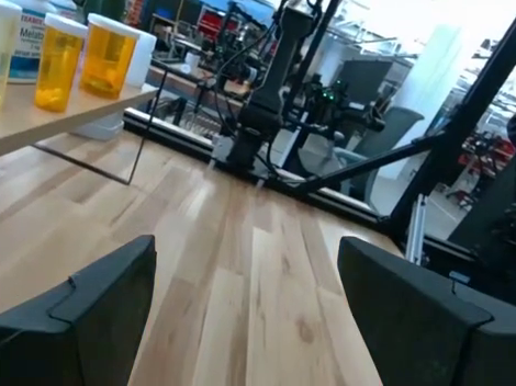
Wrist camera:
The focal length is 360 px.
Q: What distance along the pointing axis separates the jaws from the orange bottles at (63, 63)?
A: 0.155 metres
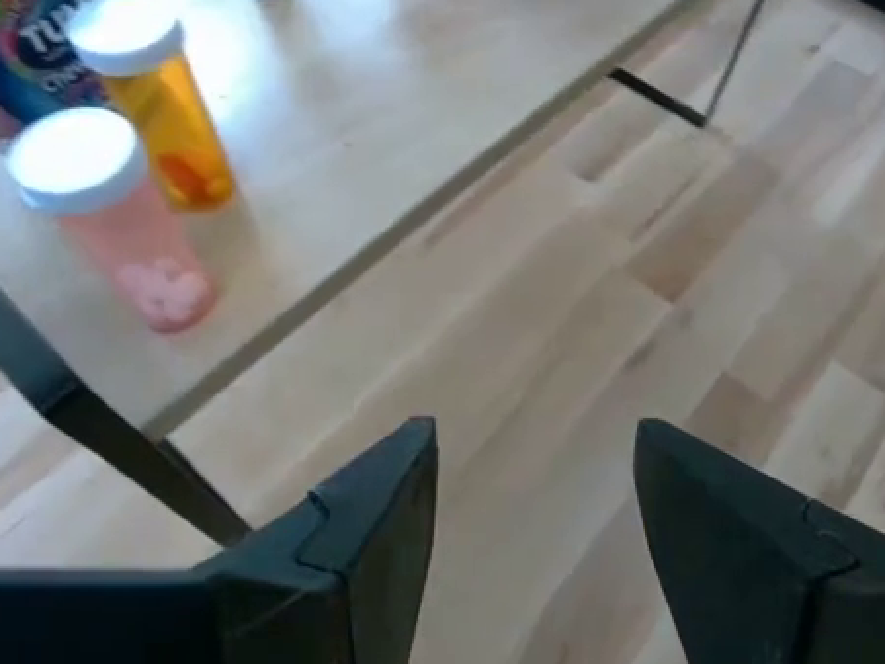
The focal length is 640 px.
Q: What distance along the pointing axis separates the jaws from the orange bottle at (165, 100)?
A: 0.086 metres
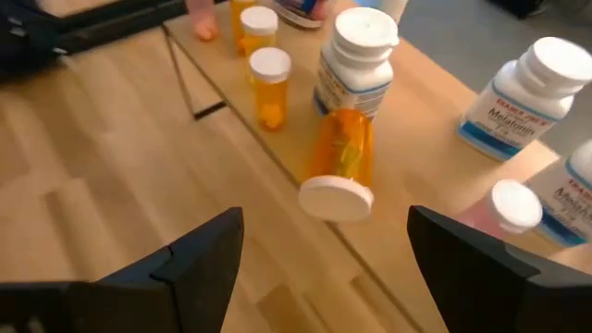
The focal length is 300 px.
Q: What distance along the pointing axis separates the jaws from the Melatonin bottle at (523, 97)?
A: 0.098 metres
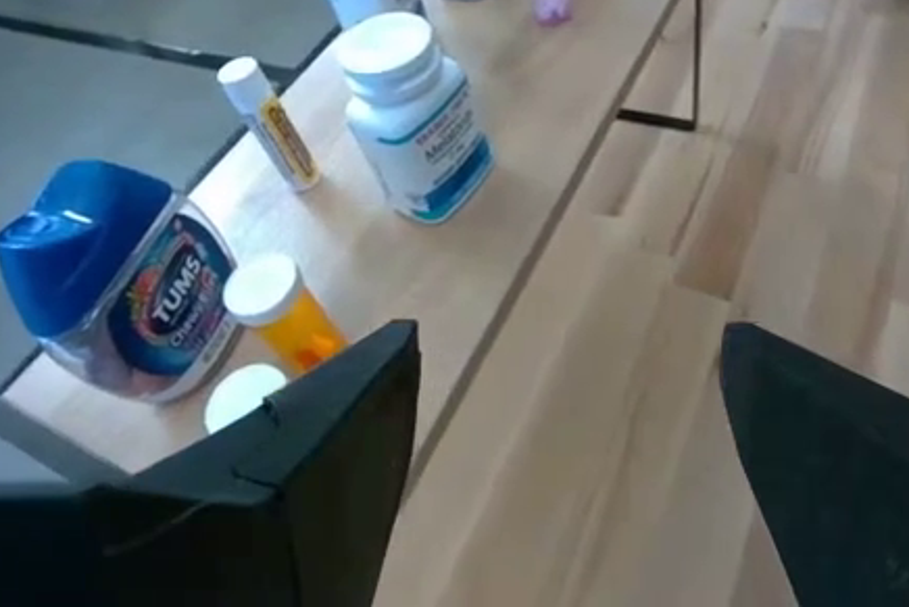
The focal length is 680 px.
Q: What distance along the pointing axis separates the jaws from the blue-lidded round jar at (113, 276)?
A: 0.119 metres
